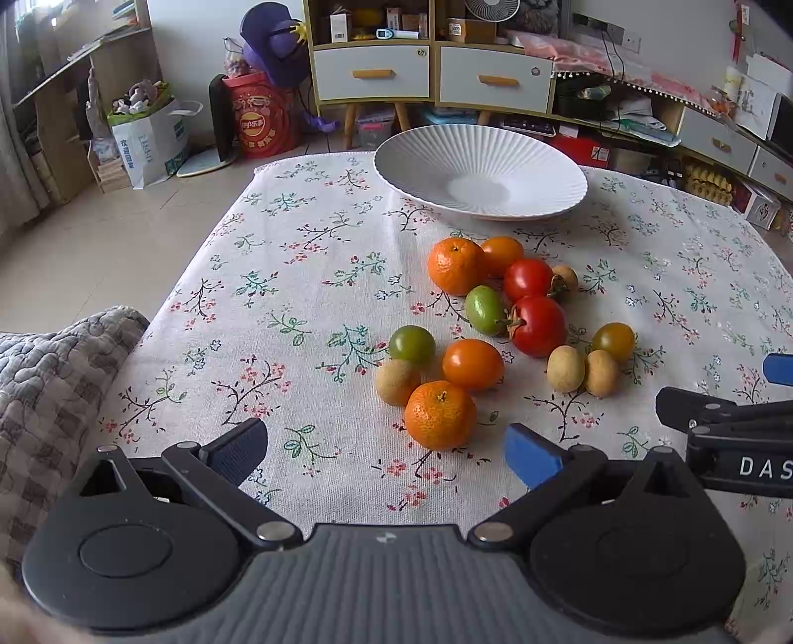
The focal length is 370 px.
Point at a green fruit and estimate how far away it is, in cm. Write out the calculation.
Position in the image: (485, 311)
Edge pixels: (476, 286), (494, 336)
Apparent size = sqrt((494 - 476)**2 + (336 - 286)**2) = 53 px
Real size ~ 3.4 cm
Distance from the camera = focal length * real size / apparent size = 370 * 3.4 / 53 = 23.7 cm
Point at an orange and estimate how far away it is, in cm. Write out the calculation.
Position in the image: (439, 412)
Edge pixels: (407, 403), (471, 428)
Apparent size = sqrt((471 - 407)**2 + (428 - 403)**2) = 69 px
Real size ~ 3.4 cm
Distance from the camera = focal length * real size / apparent size = 370 * 3.4 / 69 = 18.2 cm
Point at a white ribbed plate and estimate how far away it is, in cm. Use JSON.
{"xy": [485, 173], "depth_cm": 36.1}
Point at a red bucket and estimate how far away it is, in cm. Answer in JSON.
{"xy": [262, 108], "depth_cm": 105.1}
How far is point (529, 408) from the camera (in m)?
0.202
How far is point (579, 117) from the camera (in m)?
0.928
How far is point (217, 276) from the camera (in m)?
0.291
